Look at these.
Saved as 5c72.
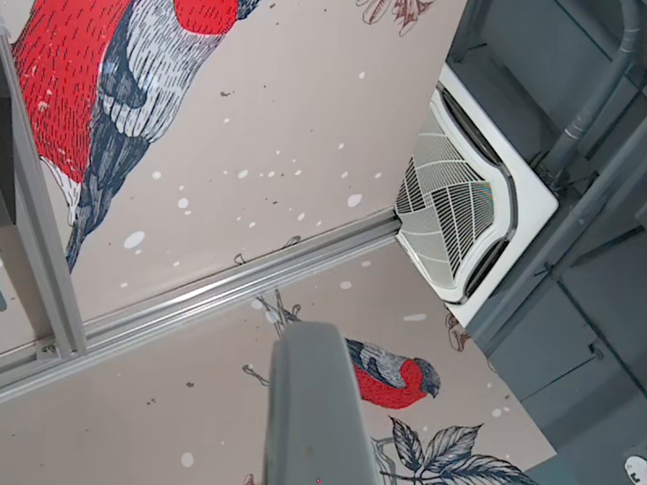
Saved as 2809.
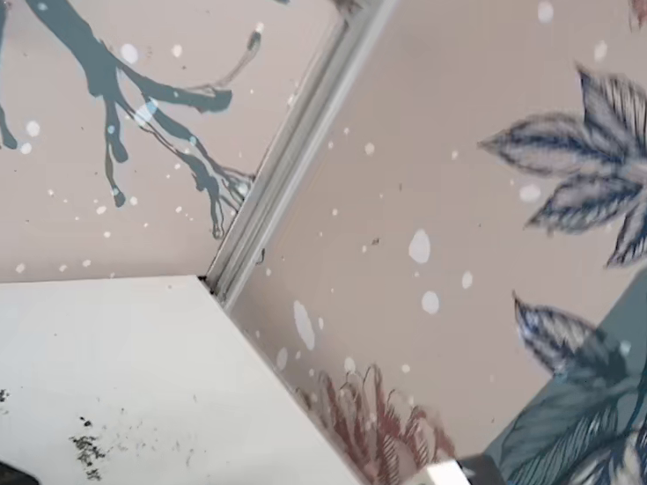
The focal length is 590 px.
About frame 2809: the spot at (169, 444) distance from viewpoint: 22.3 inches
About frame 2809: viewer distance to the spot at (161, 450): 21.9 inches
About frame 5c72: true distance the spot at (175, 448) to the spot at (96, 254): 9.5 inches
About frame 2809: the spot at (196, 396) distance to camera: 25.2 inches
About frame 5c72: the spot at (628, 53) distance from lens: 78.0 inches
